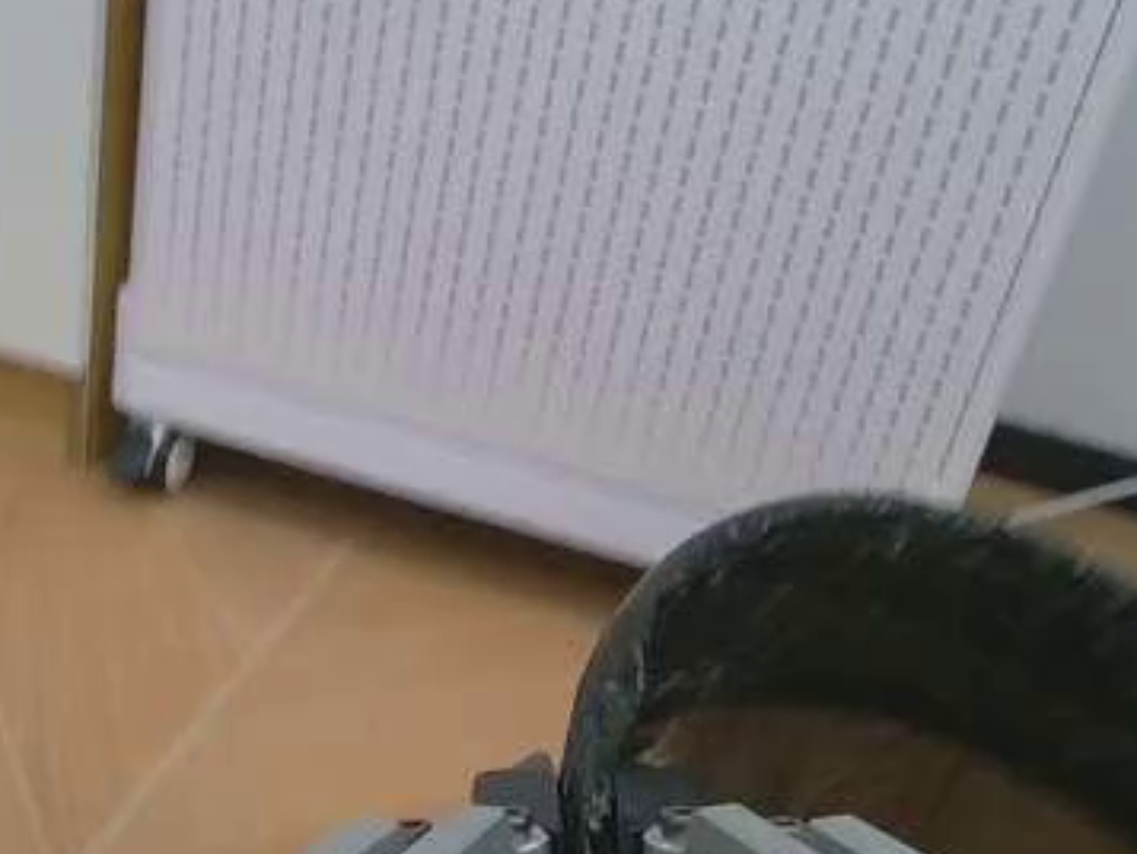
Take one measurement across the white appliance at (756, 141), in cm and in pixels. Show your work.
Actual size ≈ 52.6 cm
Opposite edges: (144, 141), (1094, 141)
Size in the image = 1094 - 144 = 950 px
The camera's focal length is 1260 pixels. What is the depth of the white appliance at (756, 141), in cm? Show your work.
Distance from the camera = focal length · actual size / size in the image = 1260 · 52.6 / 950 = 69.8 cm
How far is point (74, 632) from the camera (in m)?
0.689
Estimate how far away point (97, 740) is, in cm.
61.6
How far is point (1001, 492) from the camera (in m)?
1.162
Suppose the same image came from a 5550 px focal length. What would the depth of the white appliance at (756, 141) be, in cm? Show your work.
Distance from the camera = focal length · actual size / size in the image = 5550 · 52.6 / 950 = 307.3 cm
